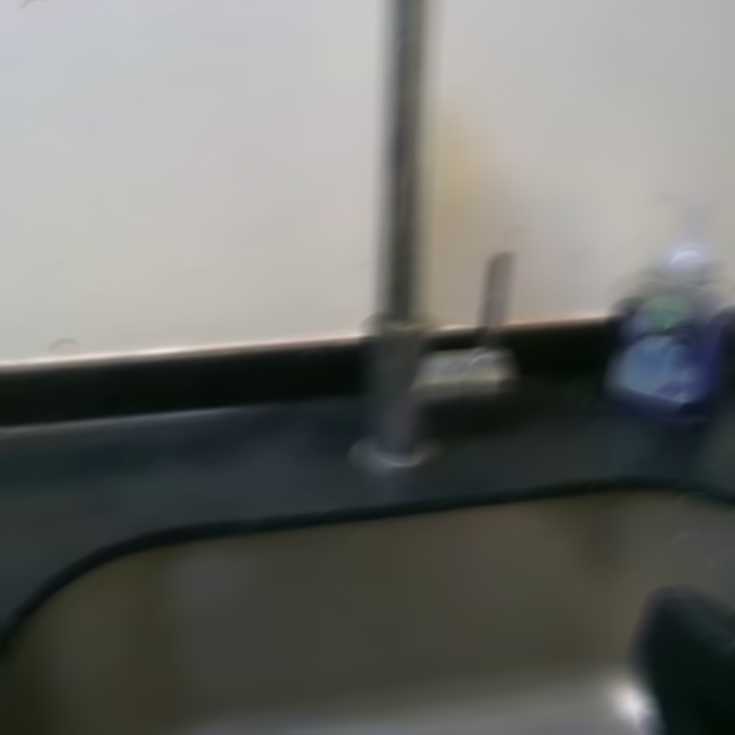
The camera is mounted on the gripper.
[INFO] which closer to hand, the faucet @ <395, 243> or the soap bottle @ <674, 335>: the faucet
